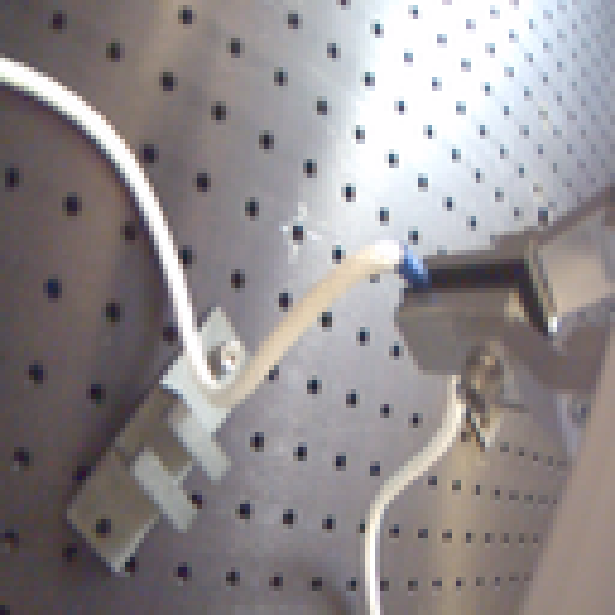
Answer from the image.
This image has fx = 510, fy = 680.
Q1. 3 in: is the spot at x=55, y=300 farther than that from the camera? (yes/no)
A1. Yes

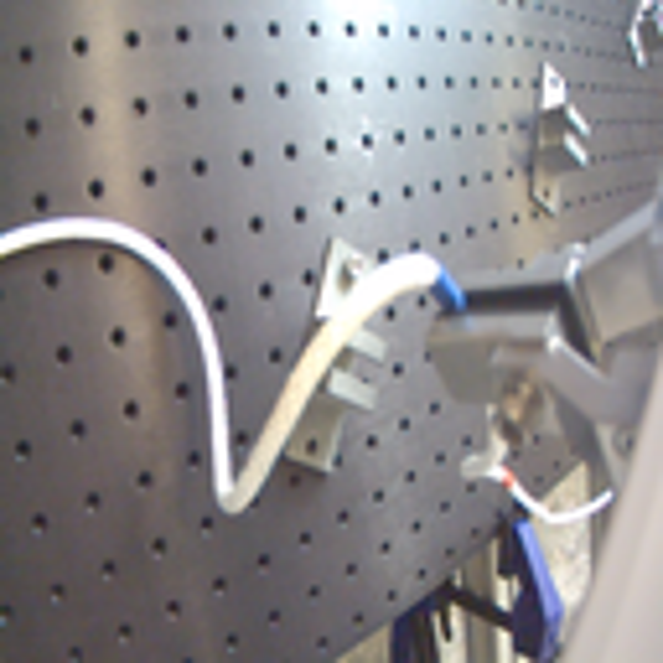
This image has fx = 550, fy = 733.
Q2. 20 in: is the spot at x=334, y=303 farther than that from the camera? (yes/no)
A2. No

